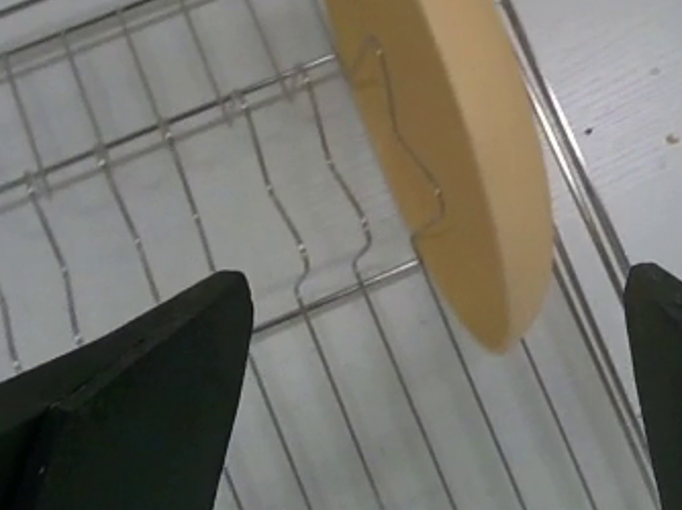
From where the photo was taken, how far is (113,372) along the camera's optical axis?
0.335 feet

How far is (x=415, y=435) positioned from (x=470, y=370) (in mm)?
41

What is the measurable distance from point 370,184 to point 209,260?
0.288ft

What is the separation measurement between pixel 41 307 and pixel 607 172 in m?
0.29

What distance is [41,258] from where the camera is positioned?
1.401 feet

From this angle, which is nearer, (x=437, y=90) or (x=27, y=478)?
(x=27, y=478)

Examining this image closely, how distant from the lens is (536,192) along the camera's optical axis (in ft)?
0.74

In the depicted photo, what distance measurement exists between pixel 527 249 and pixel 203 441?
0.13m

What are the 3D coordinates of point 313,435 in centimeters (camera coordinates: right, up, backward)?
(-1.2, -8.7, -40.8)

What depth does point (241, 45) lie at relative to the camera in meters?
0.42

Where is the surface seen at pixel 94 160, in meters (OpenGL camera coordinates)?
(-0.122, 0.049, -0.426)

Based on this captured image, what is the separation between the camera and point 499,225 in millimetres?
223

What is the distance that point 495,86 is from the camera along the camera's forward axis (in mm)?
208

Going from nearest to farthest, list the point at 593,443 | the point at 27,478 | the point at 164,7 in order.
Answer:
the point at 27,478
the point at 593,443
the point at 164,7

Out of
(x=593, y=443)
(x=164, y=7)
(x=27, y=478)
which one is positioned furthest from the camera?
(x=164, y=7)

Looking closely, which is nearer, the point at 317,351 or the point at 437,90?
the point at 437,90

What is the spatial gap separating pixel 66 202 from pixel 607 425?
29.1 centimetres

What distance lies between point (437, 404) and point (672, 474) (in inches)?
11.35

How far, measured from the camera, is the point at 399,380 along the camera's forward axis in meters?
0.40

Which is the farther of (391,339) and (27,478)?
(391,339)

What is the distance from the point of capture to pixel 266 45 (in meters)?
0.42

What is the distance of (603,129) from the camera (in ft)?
1.31

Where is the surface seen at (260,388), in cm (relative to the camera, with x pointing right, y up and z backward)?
(-3.8, -6.4, -41.0)
